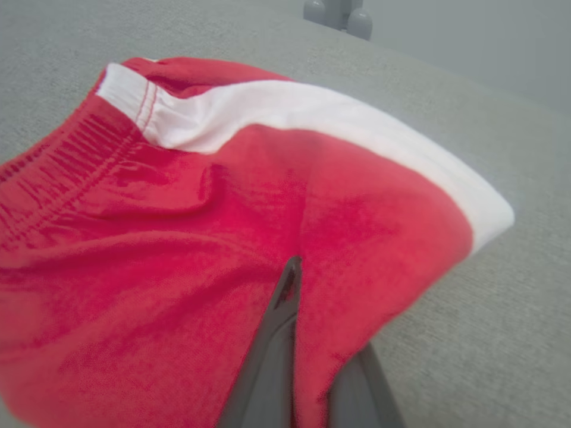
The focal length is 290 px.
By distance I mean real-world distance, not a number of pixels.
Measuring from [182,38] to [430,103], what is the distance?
0.634 feet

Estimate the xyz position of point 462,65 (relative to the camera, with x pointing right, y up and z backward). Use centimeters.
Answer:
(24.7, 20.9, -40.4)

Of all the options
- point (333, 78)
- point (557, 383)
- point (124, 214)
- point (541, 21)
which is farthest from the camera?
point (541, 21)

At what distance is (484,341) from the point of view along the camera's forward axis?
0.328ft

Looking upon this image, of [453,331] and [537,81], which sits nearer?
[453,331]

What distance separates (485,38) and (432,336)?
0.428 m

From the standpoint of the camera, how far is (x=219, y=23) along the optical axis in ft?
0.865

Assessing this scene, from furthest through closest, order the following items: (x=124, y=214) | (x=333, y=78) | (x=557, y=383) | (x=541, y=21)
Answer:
(x=541, y=21) → (x=333, y=78) → (x=124, y=214) → (x=557, y=383)

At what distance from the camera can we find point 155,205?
0.483 feet

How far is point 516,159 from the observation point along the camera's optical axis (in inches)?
6.02

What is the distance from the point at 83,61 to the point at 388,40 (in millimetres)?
397

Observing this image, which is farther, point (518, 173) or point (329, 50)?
point (329, 50)

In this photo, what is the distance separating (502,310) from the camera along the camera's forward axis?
0.106m

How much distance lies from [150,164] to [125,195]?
0.023m

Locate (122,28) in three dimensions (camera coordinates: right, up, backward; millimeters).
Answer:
(-134, 154, -260)

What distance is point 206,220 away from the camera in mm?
144

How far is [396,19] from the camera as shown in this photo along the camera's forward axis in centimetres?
41.9

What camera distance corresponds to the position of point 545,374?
0.300 feet

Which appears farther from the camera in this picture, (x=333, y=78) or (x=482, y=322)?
(x=333, y=78)

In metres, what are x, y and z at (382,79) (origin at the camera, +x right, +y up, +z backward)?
(0.067, 0.093, -0.205)

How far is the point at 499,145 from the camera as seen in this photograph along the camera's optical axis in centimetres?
16.0

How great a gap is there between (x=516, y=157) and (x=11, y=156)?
0.282m

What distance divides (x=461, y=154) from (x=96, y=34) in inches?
11.53
